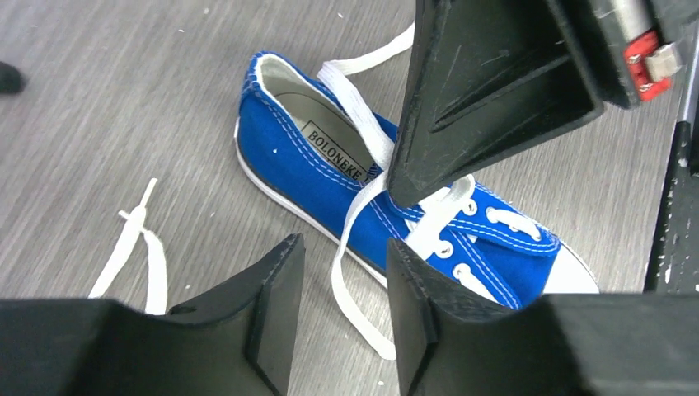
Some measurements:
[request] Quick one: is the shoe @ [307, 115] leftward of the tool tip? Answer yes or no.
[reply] yes
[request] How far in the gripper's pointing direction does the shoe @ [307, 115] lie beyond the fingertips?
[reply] approximately 3 in
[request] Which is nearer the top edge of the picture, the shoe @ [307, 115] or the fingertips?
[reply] the shoe @ [307, 115]
